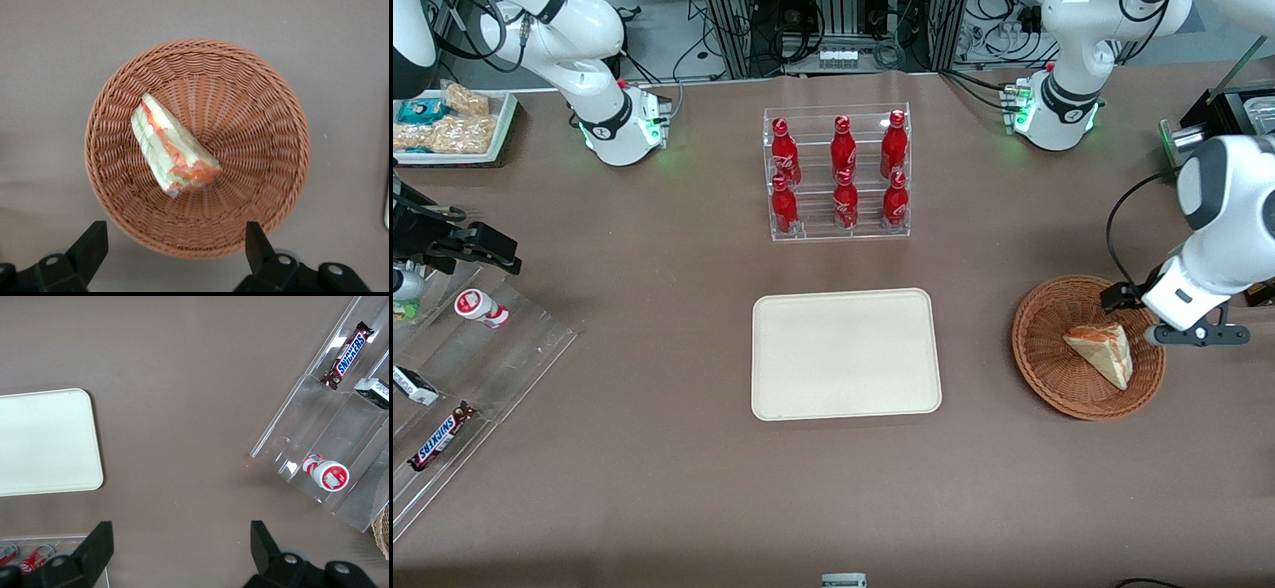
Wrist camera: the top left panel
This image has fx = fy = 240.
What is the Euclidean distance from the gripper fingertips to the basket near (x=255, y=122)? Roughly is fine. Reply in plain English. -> 214 mm.
